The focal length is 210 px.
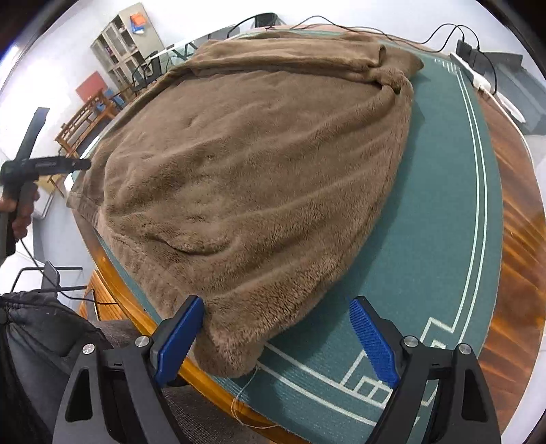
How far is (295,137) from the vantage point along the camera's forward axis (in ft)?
0.52

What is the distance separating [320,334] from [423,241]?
0.325 ft

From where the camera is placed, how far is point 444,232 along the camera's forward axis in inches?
4.95

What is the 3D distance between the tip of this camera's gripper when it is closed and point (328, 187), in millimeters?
79

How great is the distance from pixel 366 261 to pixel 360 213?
33 millimetres

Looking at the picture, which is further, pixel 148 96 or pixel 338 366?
pixel 148 96

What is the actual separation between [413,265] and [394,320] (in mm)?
40

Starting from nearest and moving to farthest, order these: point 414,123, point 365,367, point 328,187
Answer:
point 365,367 < point 328,187 < point 414,123

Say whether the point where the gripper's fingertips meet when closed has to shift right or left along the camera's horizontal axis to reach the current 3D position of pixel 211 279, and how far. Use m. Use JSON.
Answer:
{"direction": "left", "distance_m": 0.039}

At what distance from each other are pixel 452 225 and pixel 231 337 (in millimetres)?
179

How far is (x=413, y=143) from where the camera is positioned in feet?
0.53

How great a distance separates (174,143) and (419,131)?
0.27 metres

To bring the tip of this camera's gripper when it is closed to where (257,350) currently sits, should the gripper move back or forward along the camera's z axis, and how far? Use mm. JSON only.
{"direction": "back", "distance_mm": 28}

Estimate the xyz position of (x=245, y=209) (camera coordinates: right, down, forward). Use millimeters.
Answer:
(-20, -20, 136)

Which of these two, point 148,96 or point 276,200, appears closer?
point 276,200

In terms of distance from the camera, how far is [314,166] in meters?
0.15

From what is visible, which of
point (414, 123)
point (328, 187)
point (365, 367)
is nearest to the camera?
point (365, 367)

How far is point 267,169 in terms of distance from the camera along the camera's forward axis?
0.15 meters

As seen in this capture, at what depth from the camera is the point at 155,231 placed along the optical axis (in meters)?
0.14

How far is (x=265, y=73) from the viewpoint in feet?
0.78

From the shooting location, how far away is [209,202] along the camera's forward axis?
0.14 meters

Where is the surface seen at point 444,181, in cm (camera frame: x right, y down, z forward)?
(15.4, -5.4, 14.1)

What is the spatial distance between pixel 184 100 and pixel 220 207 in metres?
0.25

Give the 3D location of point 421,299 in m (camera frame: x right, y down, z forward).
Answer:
(0.098, 0.040, 0.113)

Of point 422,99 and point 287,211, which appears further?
point 422,99

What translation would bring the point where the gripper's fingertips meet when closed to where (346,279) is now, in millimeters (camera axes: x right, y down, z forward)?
(45, -11, 1)

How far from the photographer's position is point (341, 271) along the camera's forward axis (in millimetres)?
114
